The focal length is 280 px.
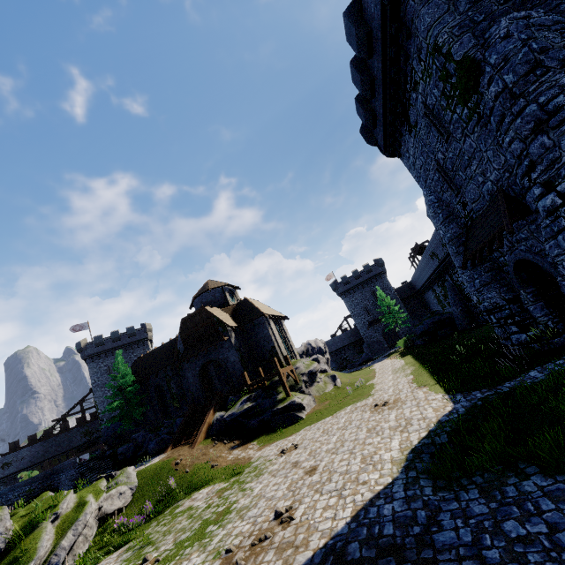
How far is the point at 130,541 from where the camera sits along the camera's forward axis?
39.3ft

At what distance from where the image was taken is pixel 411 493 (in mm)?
6551

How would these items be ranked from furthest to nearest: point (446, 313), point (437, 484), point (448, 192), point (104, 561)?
point (446, 313) → point (448, 192) → point (104, 561) → point (437, 484)

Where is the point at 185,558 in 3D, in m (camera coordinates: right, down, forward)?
(-2.74, 7.83, 8.02)

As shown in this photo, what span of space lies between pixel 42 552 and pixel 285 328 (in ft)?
83.5

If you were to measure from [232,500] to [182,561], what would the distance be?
325 cm

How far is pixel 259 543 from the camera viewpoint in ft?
23.1

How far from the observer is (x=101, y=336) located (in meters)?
49.2

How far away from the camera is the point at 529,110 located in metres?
7.60

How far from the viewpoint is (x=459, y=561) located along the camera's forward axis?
4383 millimetres

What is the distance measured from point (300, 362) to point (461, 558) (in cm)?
2329

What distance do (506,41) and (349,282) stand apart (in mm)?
51881

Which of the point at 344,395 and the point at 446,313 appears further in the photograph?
the point at 446,313

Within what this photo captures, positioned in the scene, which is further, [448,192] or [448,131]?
[448,192]

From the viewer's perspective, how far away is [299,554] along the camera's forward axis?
5922mm

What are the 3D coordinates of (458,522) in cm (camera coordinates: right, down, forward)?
(330, 449, 529)

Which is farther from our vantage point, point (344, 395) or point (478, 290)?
point (344, 395)

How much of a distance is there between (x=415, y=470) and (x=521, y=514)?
2.79m

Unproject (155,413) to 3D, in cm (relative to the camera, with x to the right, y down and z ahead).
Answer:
(-1474, 1526, 3288)

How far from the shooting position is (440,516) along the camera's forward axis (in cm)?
564

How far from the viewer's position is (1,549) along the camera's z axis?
1138cm

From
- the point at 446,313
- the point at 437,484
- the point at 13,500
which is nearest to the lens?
the point at 437,484

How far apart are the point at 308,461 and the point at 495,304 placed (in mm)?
11752
